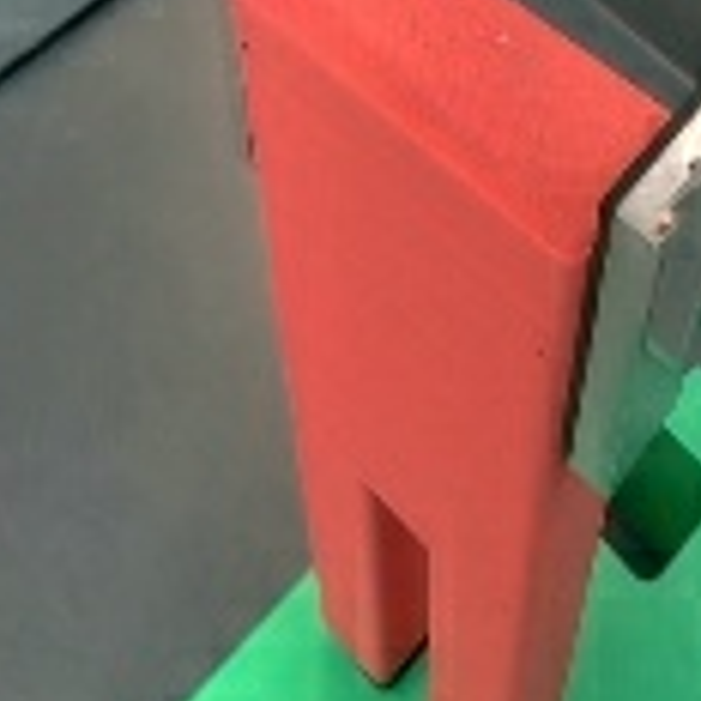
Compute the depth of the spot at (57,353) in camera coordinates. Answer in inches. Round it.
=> Roughly 15 in.
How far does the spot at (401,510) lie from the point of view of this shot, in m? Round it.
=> Somewhere near 0.17 m.
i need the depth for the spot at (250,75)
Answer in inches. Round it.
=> 6 in from the camera.
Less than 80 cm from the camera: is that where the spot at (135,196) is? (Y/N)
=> Y
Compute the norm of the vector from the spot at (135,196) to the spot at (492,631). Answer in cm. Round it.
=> 28 cm or so.
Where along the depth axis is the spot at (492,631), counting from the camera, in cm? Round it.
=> The spot at (492,631) sits about 17 cm away.
